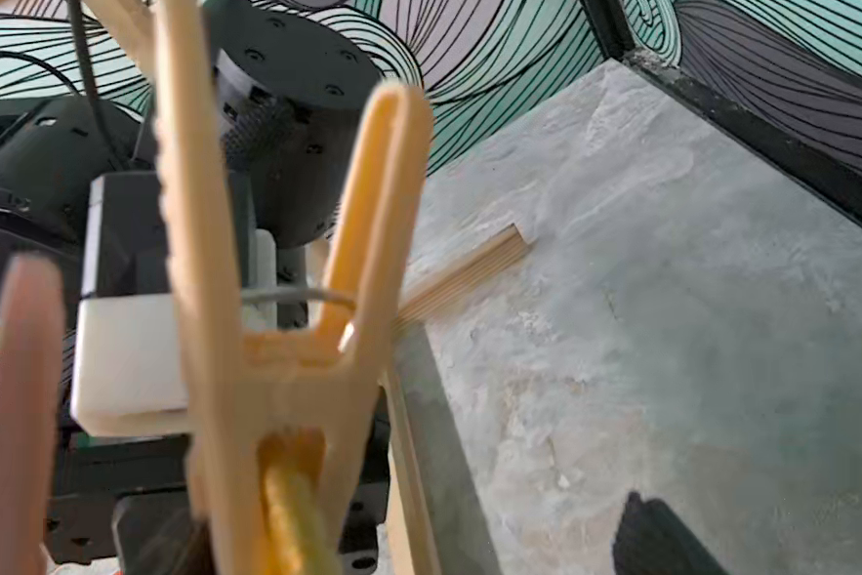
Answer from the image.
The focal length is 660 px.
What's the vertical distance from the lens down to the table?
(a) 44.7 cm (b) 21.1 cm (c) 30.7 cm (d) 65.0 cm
(c)
